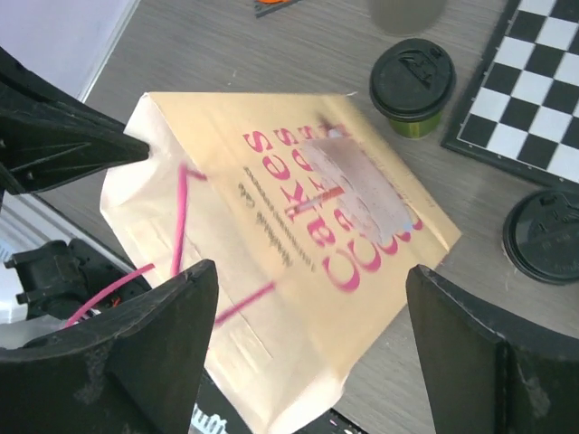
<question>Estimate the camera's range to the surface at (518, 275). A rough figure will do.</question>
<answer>Estimated at 44 cm.</answer>
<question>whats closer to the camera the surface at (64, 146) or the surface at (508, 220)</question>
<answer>The surface at (64, 146) is nearer the lens.</answer>
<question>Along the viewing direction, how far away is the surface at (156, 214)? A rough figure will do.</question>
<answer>Roughly 31 cm from the viewpoint.</answer>
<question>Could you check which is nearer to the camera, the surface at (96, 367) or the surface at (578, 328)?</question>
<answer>The surface at (96, 367) is in front.</answer>
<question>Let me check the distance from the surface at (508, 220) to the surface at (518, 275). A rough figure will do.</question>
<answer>13 cm</answer>
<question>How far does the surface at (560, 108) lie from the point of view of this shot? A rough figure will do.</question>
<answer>Maybe 43 cm.</answer>
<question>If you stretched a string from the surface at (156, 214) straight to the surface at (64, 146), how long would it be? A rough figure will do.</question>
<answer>Estimated: 8 cm.</answer>
